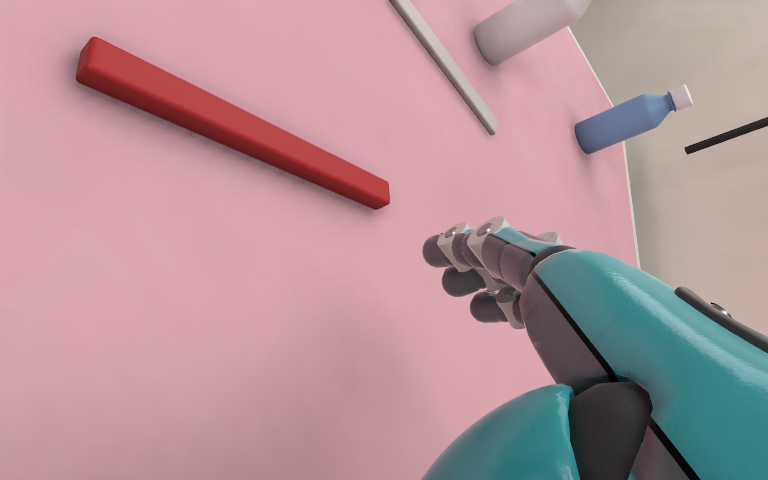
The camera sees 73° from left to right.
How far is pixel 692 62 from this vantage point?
1.03 m

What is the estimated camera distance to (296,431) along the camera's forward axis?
0.21m

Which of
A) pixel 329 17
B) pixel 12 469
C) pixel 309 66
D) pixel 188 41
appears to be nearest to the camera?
pixel 12 469

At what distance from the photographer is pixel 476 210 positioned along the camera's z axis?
39.5 cm

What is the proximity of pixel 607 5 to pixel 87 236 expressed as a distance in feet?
5.03

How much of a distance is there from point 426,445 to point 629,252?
1.767 ft

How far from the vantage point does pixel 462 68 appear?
1.496 feet

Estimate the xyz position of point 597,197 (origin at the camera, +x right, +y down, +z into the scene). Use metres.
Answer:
(0.272, -0.054, 0.664)

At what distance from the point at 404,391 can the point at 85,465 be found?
15.4 centimetres

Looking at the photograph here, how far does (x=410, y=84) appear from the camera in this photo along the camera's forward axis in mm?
375

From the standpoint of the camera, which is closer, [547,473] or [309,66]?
[547,473]

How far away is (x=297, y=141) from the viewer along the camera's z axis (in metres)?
0.25

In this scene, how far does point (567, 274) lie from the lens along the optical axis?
3.05 inches

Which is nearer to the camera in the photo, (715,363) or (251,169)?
(715,363)

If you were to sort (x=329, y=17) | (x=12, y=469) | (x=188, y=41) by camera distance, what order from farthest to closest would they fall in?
(x=329, y=17) > (x=188, y=41) > (x=12, y=469)

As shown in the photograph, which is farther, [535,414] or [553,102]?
[553,102]

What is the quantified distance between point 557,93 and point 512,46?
0.686 ft

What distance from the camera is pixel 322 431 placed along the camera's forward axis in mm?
223

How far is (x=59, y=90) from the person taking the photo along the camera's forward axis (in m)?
0.18

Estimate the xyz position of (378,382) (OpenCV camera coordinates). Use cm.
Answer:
(-0.3, 7.0, 25.8)

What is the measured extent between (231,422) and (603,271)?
160 millimetres

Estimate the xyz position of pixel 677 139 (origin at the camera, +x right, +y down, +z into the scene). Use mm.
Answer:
(525, -180, 933)

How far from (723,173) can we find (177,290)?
89.1 centimetres
